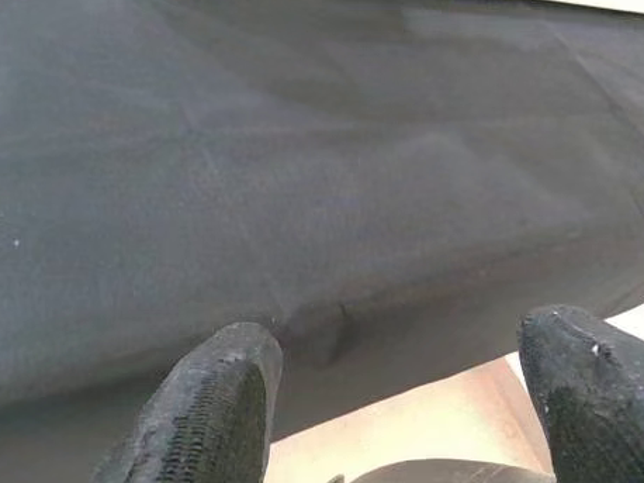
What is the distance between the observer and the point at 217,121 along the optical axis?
9.23 inches

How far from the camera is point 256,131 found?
0.785 feet

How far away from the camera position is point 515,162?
286mm

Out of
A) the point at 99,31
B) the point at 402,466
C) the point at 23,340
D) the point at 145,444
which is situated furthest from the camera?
the point at 402,466

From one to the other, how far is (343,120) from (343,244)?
0.07 m

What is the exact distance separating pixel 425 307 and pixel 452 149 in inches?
3.30

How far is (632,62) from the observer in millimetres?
385

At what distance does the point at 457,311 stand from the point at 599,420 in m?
0.19

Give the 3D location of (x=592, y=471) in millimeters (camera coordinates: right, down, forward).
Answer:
(35, 30, 69)

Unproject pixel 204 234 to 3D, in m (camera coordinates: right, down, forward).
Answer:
(-0.041, -0.002, 0.205)

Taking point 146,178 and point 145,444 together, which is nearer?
point 145,444

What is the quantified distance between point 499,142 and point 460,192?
0.05 meters

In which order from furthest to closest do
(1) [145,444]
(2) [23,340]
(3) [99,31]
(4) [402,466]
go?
1. (4) [402,466]
2. (3) [99,31]
3. (2) [23,340]
4. (1) [145,444]

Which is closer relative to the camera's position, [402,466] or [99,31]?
[99,31]

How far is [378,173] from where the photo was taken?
0.820 feet

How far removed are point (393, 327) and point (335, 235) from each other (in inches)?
1.81

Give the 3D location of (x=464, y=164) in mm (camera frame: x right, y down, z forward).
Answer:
(69, -37, 273)

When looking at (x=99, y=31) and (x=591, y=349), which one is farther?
(x=99, y=31)

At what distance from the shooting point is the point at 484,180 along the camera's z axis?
10.67 inches

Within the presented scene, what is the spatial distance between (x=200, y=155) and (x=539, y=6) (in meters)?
0.28

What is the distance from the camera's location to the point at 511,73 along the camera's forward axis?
32.7 centimetres

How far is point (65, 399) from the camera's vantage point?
168 mm

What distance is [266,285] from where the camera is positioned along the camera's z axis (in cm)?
20.3
